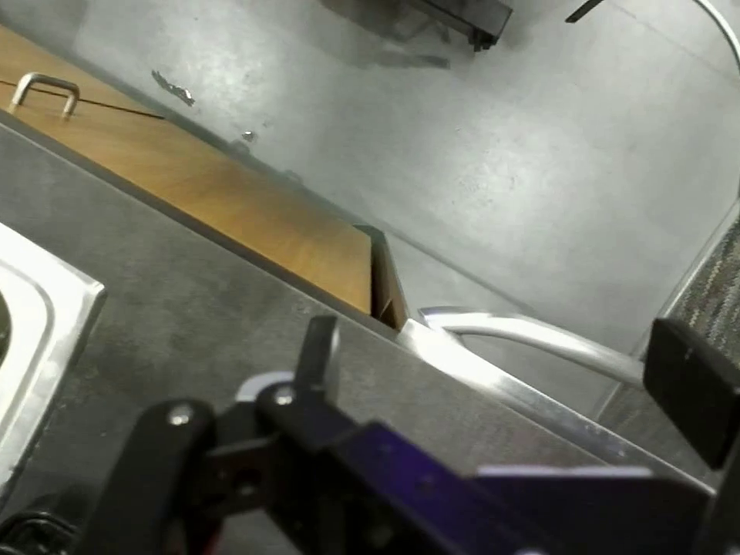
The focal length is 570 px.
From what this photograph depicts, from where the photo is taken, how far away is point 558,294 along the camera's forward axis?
49.88 inches

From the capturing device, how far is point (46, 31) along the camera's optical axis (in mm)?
1164

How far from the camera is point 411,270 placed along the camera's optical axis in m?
1.254

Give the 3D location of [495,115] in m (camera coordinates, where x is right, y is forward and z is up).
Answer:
(0.267, 1.191, 0.345)

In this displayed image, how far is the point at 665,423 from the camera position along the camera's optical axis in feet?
4.286

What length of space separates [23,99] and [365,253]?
0.472 meters

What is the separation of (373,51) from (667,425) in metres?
1.082

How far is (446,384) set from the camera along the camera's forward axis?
39.1 cm

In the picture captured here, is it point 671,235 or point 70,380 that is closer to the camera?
point 70,380

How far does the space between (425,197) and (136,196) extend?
2.951 feet

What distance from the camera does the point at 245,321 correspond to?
0.386m

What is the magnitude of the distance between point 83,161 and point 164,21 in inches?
36.35

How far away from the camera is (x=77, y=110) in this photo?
684 mm

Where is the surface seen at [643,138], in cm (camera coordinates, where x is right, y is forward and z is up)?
(59.1, 120.1, 30.1)

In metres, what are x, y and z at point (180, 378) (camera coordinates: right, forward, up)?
(-0.130, 0.394, -0.069)

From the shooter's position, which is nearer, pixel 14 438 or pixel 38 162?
pixel 38 162

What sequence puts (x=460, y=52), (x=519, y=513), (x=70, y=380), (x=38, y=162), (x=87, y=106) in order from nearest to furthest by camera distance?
(x=519, y=513) → (x=38, y=162) → (x=70, y=380) → (x=87, y=106) → (x=460, y=52)

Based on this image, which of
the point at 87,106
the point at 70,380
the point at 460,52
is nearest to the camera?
the point at 70,380

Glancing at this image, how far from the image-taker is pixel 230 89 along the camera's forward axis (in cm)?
118.2

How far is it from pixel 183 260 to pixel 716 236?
1.251 m

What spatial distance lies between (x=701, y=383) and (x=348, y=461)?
0.092m

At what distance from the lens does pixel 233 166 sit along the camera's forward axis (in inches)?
39.20

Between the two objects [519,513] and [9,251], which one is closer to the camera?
[519,513]
